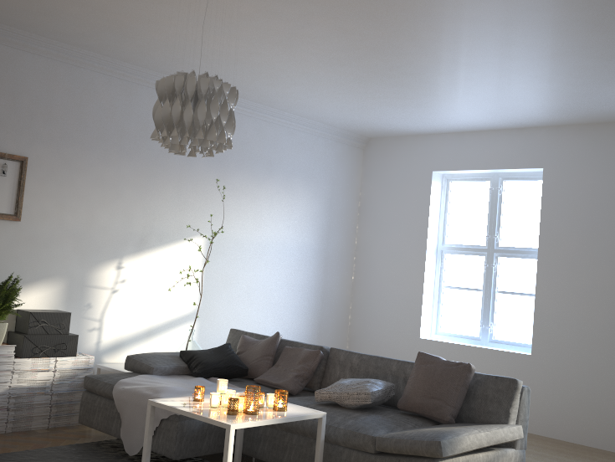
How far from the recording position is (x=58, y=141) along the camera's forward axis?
5563 millimetres

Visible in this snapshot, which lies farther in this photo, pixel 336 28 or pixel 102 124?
pixel 102 124

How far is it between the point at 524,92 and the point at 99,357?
12.8 feet

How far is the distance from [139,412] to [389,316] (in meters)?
3.71

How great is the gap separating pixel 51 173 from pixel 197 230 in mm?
1456

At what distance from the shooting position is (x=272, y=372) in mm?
5424

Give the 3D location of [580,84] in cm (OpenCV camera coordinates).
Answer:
(198, -106, 536)

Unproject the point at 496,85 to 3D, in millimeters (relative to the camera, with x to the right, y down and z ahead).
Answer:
(1430, -1098, 5579)

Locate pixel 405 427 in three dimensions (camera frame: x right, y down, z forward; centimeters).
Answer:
(57, 113, 431)

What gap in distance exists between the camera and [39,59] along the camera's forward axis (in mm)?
5430

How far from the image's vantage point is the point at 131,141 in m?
6.04

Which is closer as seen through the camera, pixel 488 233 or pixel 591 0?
pixel 591 0

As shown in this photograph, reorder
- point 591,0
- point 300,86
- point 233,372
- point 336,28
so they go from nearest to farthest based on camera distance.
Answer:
point 591,0
point 336,28
point 233,372
point 300,86

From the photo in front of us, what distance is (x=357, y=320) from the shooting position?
810 centimetres

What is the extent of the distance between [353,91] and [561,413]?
3.32m

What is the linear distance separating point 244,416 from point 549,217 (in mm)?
3986

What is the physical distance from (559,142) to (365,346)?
9.62ft

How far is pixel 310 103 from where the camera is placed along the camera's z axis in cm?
673

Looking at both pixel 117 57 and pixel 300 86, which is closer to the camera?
pixel 117 57

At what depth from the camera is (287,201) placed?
7401mm

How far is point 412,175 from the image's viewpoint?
25.6 ft

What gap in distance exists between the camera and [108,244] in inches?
233

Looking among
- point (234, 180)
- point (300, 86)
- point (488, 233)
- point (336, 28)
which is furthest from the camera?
point (488, 233)
